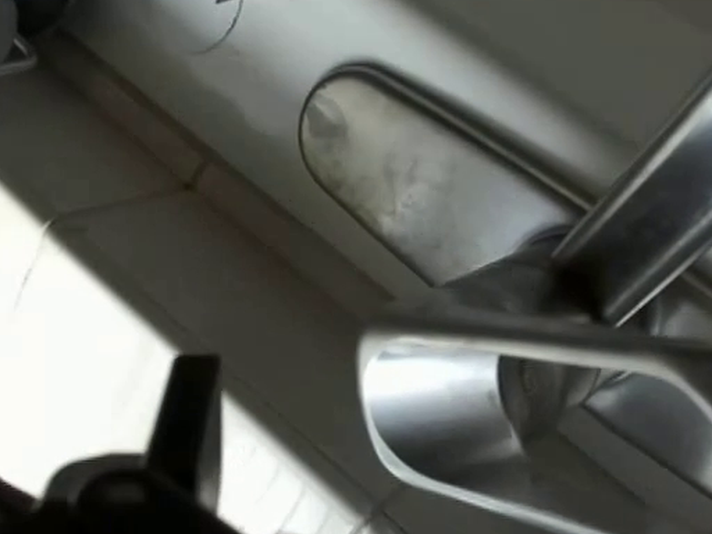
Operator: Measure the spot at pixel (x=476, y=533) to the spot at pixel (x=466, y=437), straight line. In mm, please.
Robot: 84 mm
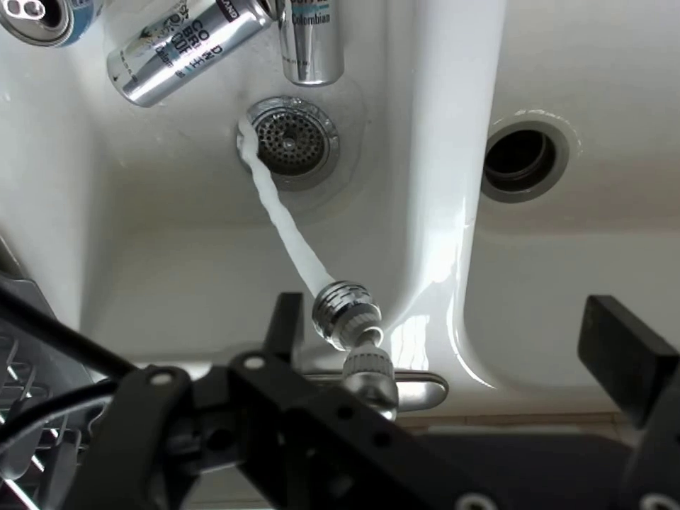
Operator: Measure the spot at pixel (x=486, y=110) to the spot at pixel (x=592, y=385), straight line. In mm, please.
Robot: 338 mm
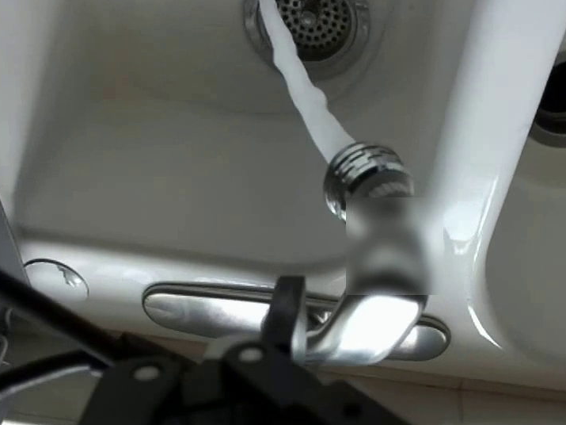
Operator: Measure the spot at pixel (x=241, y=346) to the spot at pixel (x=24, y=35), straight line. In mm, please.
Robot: 418 mm
